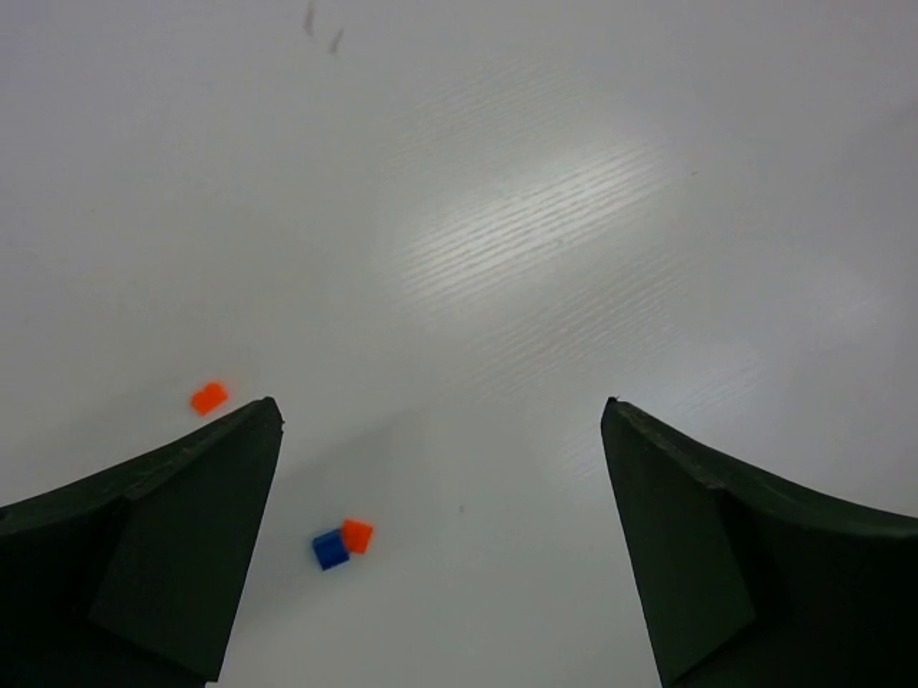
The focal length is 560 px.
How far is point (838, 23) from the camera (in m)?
0.354
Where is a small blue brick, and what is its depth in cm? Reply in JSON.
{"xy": [330, 548], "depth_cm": 29.4}
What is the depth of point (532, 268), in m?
0.318
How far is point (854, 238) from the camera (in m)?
0.362
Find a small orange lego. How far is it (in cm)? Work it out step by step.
Location: (208, 397)
Edge pixels: (194, 408), (224, 387)
Size in pixels = √((224 - 194)² + (408 - 387)²) = 37 px
Physical size ≈ 1.8 cm
Depth = focal length × physical size / size in pixels = 560 × 1.8 / 37 = 27.2 cm
